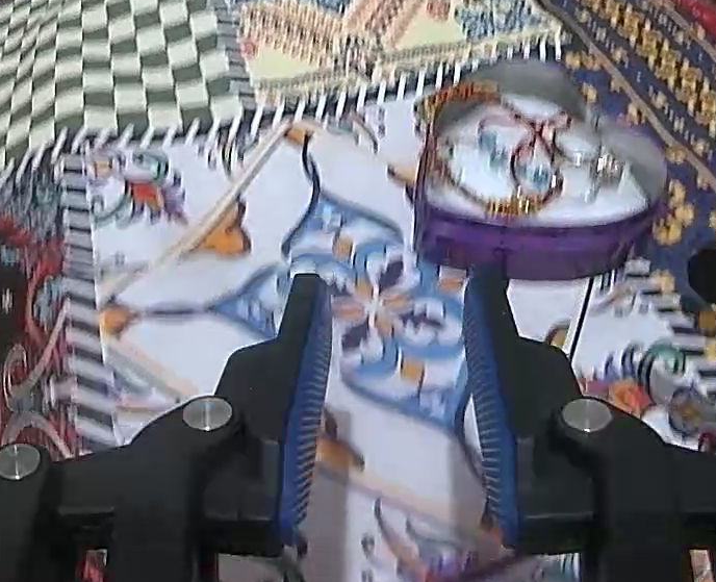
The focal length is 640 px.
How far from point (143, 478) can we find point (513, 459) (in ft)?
0.15

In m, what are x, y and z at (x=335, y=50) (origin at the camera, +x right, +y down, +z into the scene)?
(-0.012, -0.117, 0.298)

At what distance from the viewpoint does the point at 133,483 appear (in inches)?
2.94

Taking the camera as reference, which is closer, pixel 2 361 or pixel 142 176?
pixel 2 361

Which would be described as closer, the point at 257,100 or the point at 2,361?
the point at 2,361

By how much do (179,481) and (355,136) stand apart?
0.22 meters

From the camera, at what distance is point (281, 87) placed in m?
0.28

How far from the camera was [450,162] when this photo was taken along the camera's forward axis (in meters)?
0.24

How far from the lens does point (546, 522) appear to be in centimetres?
6.9

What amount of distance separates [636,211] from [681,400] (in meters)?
0.07

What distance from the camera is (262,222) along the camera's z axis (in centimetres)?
24.9

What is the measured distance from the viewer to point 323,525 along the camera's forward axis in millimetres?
162

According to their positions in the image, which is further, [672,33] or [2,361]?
[672,33]

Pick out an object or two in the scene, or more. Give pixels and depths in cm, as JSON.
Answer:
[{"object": "purple heart-shaped box", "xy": [533, 236], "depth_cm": 21.9}, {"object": "patchwork bedspread", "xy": [150, 44], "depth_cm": 29.5}]

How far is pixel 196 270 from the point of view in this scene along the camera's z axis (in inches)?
8.70

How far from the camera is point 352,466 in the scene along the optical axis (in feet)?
0.57

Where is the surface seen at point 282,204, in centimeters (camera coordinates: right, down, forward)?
(-3.0, -3.4, 25.4)

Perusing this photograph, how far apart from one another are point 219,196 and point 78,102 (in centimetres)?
8.3
